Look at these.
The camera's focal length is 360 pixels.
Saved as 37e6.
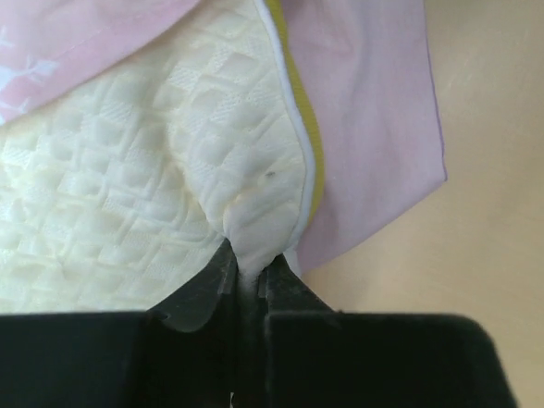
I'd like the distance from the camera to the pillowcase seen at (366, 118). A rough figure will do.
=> About 0.16 metres
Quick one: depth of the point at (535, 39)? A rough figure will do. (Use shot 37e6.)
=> About 0.16 metres
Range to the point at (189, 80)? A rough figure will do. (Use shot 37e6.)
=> About 0.14 metres
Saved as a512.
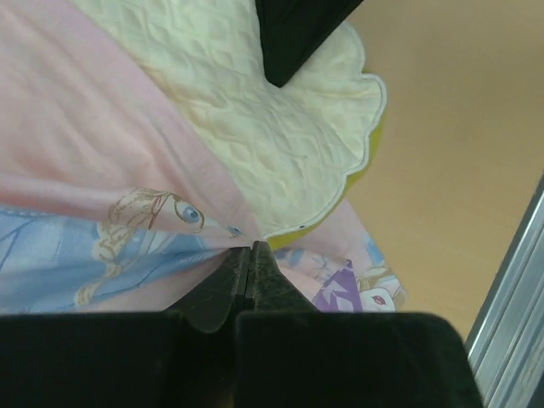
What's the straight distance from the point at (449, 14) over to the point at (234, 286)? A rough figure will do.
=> About 0.30 metres
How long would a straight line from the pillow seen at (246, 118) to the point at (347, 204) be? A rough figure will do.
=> About 0.11 metres
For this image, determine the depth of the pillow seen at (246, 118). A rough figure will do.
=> About 0.23 metres
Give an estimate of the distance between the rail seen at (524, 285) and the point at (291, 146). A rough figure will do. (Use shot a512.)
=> About 0.28 metres
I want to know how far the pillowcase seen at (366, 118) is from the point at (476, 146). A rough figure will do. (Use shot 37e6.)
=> About 0.06 metres
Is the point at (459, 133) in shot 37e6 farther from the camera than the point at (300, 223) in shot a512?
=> No
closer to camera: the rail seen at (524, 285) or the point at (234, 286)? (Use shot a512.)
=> The point at (234, 286)
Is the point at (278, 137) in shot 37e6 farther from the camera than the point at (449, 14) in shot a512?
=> No
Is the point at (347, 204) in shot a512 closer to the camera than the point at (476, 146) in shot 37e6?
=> No
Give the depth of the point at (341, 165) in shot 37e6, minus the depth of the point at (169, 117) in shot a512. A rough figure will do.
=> -0.05 metres
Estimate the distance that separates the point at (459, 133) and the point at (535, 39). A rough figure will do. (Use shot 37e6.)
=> About 0.05 metres
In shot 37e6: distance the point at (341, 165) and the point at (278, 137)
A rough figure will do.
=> About 0.04 metres
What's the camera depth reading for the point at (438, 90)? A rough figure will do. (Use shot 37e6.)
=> About 0.17 metres
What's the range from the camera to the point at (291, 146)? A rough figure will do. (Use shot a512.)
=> About 0.24 metres
